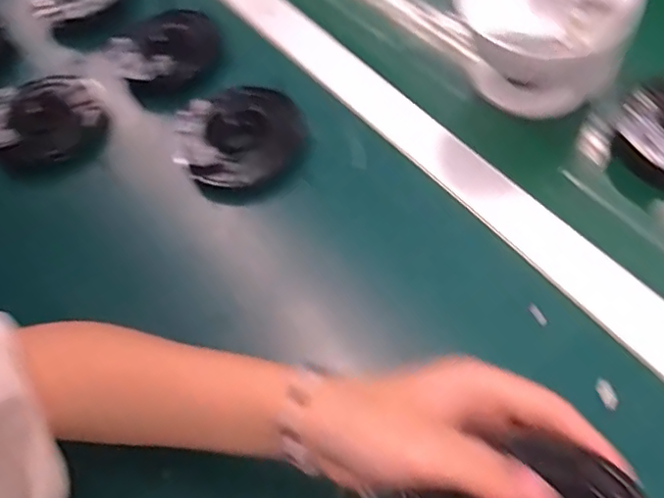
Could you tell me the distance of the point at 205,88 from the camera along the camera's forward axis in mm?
515

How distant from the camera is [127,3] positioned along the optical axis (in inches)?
22.38

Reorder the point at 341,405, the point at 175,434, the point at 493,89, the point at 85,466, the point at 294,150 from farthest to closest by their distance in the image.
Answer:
the point at 493,89, the point at 294,150, the point at 85,466, the point at 175,434, the point at 341,405

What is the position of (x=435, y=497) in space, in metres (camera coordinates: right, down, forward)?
(0.041, 0.097, 0.231)

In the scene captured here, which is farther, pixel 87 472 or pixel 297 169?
pixel 297 169

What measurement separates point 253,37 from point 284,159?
115mm

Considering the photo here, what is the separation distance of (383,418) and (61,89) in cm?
43.9

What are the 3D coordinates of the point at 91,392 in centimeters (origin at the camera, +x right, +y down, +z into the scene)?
(-12.7, 7.6, 31.3)

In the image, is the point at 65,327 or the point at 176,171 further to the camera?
the point at 176,171

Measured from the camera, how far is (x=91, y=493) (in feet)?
1.103

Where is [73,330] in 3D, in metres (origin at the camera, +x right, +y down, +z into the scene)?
(-0.142, 0.045, 0.324)

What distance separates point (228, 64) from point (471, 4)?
8.06 inches

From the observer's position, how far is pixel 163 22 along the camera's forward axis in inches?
22.01

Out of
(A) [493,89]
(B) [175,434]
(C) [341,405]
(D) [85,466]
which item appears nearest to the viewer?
(C) [341,405]

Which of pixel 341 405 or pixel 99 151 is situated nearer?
pixel 341 405

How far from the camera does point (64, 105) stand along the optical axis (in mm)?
513

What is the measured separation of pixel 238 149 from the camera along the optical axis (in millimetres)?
467

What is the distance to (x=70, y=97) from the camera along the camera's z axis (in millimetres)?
516

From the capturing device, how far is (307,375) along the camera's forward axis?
0.254 meters

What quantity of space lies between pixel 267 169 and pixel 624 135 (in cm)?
26.7

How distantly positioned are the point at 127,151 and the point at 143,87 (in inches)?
2.48

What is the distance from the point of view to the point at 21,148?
50.0 cm

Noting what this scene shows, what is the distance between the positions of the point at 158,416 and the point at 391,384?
137mm
